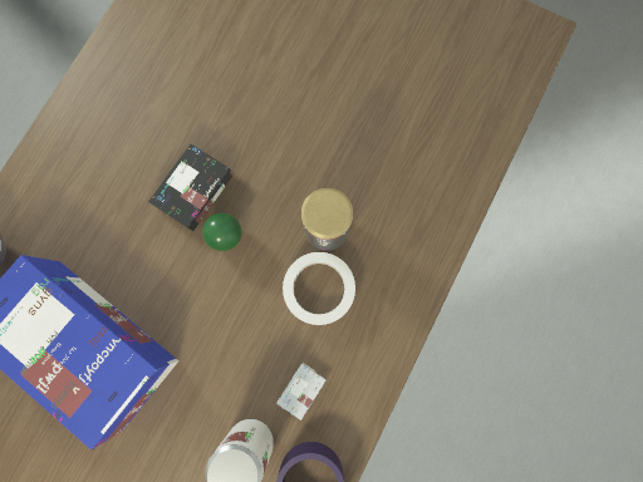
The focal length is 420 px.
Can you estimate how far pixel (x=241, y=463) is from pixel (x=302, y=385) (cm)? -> roughly 14.0 centimeters
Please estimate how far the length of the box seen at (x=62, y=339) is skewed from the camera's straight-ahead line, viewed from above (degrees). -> roughly 50 degrees
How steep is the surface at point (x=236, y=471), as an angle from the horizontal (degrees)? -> roughly 0 degrees
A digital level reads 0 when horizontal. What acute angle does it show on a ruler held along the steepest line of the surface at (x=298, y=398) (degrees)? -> roughly 0 degrees
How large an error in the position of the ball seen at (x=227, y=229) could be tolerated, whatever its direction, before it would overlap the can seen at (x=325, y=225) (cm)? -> roughly 9.3 centimeters
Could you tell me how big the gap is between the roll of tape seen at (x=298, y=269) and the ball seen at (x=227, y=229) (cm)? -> roughly 8.3 centimeters
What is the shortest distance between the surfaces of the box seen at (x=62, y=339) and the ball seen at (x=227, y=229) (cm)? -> roughly 15.9 centimeters
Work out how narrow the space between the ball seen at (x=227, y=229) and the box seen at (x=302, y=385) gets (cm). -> roughly 19.5 centimeters
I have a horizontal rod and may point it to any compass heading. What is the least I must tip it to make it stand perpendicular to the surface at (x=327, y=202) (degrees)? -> roughly 90 degrees
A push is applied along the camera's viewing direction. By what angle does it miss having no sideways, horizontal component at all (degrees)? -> roughly 9 degrees
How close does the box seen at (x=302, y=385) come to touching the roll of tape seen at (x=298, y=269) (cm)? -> roughly 5.7 centimeters
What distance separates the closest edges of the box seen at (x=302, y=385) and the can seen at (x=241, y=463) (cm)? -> roughly 3.5 centimeters
